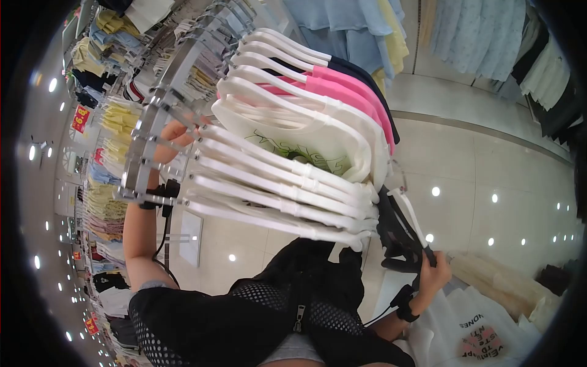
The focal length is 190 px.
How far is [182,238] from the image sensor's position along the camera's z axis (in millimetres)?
1941

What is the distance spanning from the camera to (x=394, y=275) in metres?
1.045

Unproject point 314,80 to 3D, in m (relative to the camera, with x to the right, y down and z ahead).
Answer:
(0.017, -0.155, 0.271)

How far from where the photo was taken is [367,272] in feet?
3.974

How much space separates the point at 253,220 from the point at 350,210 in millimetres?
140

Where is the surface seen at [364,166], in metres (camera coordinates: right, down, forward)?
(0.119, -0.021, 0.357)

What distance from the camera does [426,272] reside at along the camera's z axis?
0.303 meters

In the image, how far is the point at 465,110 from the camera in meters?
1.238

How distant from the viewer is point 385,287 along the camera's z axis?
42.31 inches

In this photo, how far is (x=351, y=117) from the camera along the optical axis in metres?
0.271

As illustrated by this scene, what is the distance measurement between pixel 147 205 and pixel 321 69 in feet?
1.228

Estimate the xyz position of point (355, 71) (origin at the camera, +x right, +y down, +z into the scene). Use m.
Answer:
(0.093, -0.188, 0.289)

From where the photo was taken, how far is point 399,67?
0.338m

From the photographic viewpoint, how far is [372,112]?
30.8 cm

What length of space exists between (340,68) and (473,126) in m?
2.029
